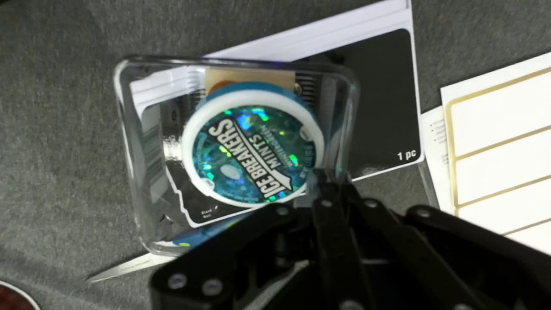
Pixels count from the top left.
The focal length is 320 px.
How far off is the spot at pixel column 55, row 190 from whoever took this picture? Use m. 0.247
At which pixel can you see a black-and-white package, and how far away, in m? column 383, row 94, 0.238 m
Which is the closer of the two, the spot at pixel column 502, row 192 or the spot at pixel column 471, row 99? spot at pixel column 471, row 99
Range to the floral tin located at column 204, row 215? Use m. Not in this picture
is there a dark grey table here Yep
Give a pixel on a round mint tin, and its distance along the optical axis in m. column 252, row 151, 0.166 m
